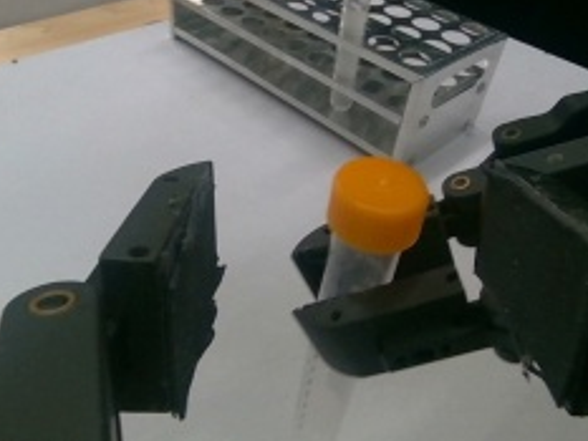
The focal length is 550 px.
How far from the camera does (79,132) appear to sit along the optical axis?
1.167ft

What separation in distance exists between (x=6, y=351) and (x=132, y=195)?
0.865ft

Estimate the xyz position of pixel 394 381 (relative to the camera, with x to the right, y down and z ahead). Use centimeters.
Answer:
(4.5, 7.2, 24.7)

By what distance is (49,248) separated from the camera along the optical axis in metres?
0.284

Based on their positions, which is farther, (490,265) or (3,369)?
(490,265)

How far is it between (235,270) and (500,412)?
0.459 feet

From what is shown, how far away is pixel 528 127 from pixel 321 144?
0.735 ft

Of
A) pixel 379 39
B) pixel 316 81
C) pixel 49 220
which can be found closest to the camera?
pixel 49 220

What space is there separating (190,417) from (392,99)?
20.9cm

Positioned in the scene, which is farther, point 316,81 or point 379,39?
point 316,81

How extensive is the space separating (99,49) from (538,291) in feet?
1.418

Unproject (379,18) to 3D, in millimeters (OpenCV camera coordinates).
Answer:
(56, -132, 352)

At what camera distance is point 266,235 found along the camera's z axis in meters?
0.304

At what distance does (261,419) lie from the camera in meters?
0.229

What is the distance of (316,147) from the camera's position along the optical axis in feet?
1.203

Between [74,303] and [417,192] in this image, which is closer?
[74,303]

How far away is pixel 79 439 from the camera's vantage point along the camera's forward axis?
0.052 metres

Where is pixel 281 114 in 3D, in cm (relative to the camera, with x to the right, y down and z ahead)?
(-0.9, -7.6, 39.1)

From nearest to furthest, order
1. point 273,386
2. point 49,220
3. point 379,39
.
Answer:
1. point 273,386
2. point 49,220
3. point 379,39

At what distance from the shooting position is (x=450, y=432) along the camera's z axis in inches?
9.17

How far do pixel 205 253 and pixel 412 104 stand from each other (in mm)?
244

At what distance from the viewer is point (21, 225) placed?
0.292 metres

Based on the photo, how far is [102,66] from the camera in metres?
0.417
